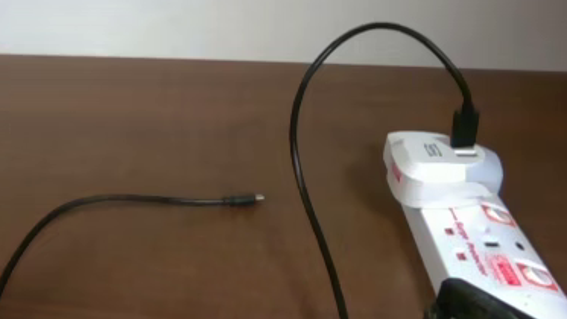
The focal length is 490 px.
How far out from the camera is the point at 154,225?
0.354 m

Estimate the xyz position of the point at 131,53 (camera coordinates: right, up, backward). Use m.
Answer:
(-0.193, 0.134, -0.598)

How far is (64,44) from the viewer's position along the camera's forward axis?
58.2 centimetres

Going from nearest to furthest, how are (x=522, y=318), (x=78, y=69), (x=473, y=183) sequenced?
1. (x=522, y=318)
2. (x=473, y=183)
3. (x=78, y=69)

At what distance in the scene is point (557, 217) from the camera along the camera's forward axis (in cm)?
41.1

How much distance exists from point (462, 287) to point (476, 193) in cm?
28.5

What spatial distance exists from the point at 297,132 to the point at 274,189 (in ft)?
0.307

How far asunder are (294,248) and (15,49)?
1.514 feet

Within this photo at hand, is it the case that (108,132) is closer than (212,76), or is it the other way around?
(108,132)

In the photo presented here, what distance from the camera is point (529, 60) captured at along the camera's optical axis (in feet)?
2.132

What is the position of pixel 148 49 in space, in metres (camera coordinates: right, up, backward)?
(-0.171, 0.139, -0.597)

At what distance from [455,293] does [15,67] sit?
1.942 feet

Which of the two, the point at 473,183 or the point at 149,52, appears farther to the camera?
the point at 149,52

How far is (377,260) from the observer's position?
13.90 inches

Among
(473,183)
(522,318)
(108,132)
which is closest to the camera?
(522,318)

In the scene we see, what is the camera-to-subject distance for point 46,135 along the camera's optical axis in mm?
434

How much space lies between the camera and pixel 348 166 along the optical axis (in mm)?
442

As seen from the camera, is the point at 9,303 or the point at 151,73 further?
the point at 151,73

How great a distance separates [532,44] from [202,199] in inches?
18.68

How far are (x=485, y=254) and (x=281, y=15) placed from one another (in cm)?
36.8

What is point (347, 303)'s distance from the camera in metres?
0.318

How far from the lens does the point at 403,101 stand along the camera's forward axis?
21.87 inches

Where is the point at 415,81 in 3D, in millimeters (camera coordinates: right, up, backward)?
(151, 93, -604)
